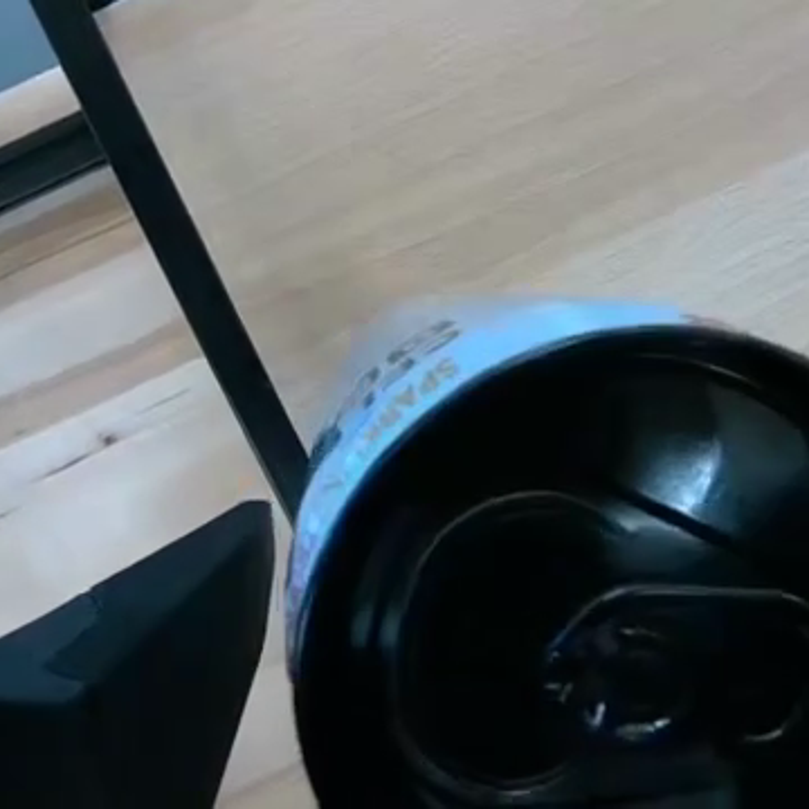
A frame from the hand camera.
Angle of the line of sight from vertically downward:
11°
